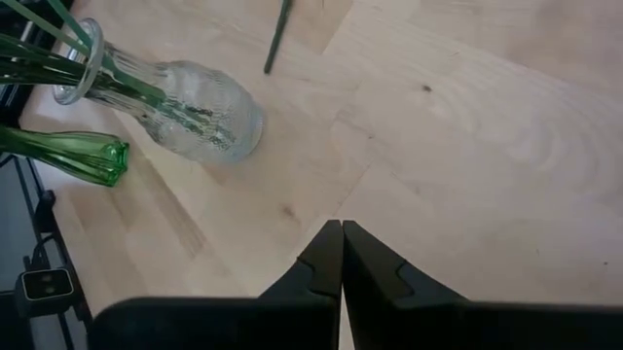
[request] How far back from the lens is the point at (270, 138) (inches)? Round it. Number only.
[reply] 10
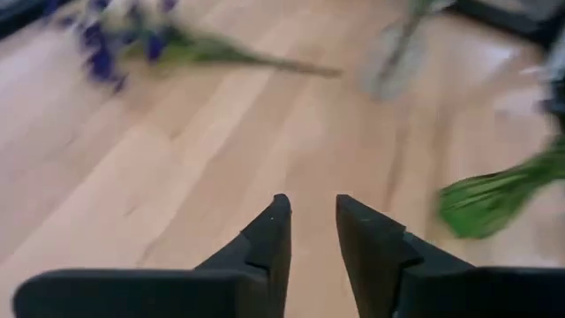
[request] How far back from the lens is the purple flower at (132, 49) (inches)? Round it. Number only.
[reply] 14
